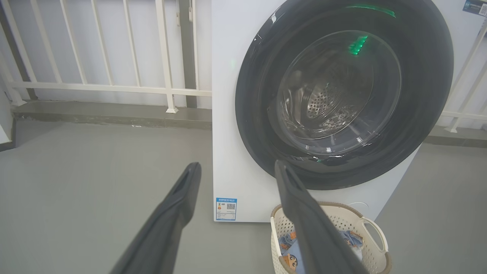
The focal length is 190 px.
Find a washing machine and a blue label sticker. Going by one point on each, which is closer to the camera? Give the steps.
Washing machine: at (335, 69), depth ≈ 43.7 cm
Blue label sticker: at (225, 204), depth ≈ 58.1 cm
Depths: 43.7 < 58.1
Answer: washing machine
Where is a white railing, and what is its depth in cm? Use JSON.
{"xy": [168, 90], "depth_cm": 115.2}
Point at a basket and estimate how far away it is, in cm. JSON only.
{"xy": [345, 217], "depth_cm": 57.3}
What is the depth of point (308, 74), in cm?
43.9
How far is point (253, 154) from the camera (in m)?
0.470
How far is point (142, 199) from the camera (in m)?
0.712
